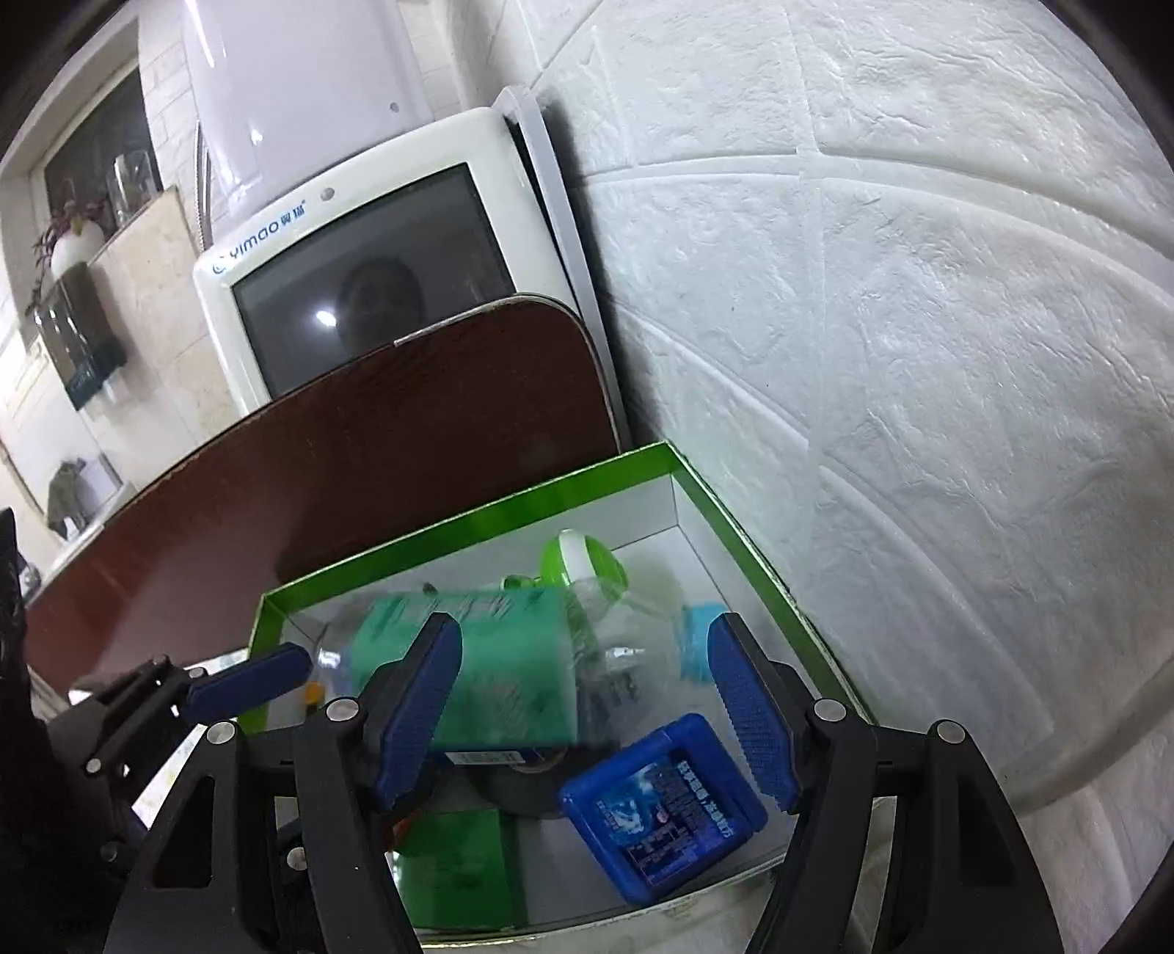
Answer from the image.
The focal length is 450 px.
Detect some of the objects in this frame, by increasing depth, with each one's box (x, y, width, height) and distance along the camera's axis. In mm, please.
blue plastic container: [561, 713, 207, 191]; 117 mm
black round object: [465, 746, 151, 72]; 167 mm
white monitor: [194, 109, 383, 306]; 208 mm
green and white ball: [539, 529, 89, 65]; 211 mm
brown wooden board: [27, 297, 592, 394]; 222 mm
open cardboard box: [241, 443, 627, 493]; 278 mm

